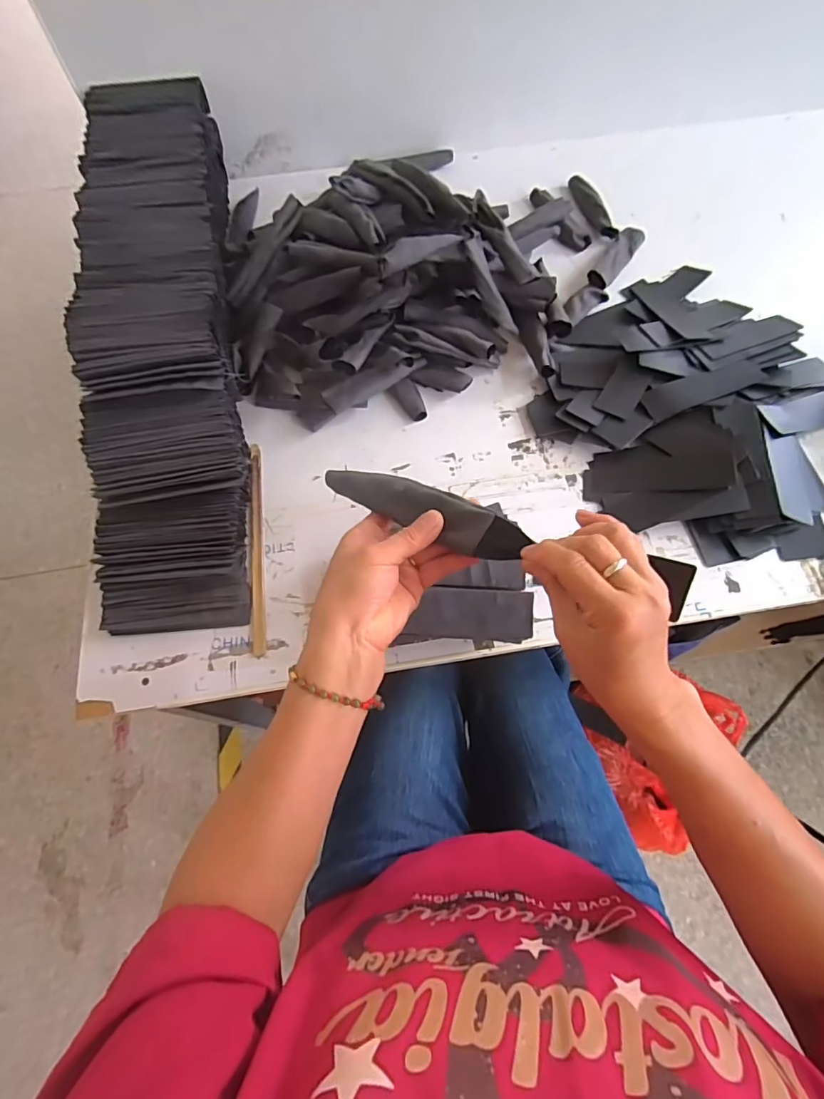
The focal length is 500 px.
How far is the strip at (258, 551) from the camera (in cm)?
59.1
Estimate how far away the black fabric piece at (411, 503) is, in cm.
39.2
